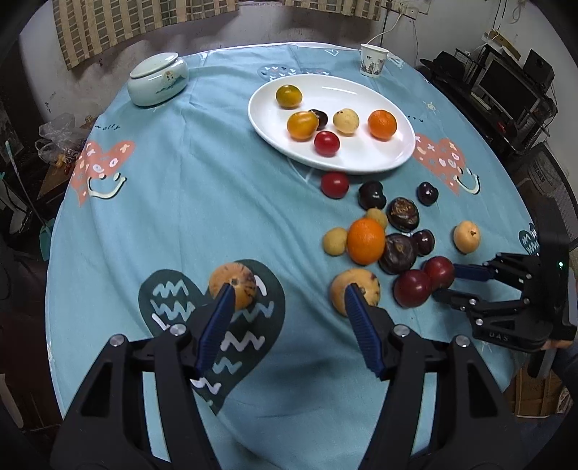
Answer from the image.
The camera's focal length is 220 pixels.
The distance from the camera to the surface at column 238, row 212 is 9 inches.
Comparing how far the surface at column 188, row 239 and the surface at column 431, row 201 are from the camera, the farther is the surface at column 431, row 201.
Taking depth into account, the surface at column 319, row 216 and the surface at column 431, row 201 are 6 inches apart.
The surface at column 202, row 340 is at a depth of 3 inches.
